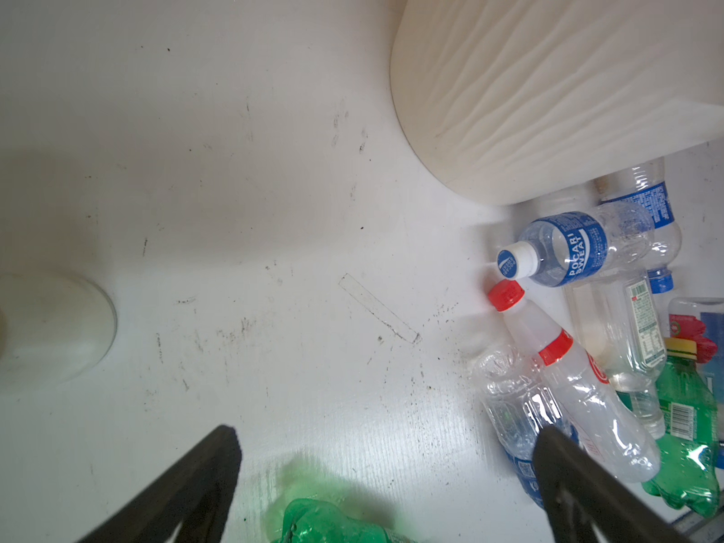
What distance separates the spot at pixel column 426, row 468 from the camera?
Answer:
Around 261 mm.
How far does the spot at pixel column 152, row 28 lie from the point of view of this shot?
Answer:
Around 242 mm.
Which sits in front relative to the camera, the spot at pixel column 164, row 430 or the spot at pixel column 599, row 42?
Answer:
The spot at pixel column 599, row 42.
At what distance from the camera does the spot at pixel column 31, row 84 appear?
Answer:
Around 221 mm.
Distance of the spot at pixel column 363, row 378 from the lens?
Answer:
Around 255 mm.
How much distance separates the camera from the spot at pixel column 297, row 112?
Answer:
Around 262 mm.
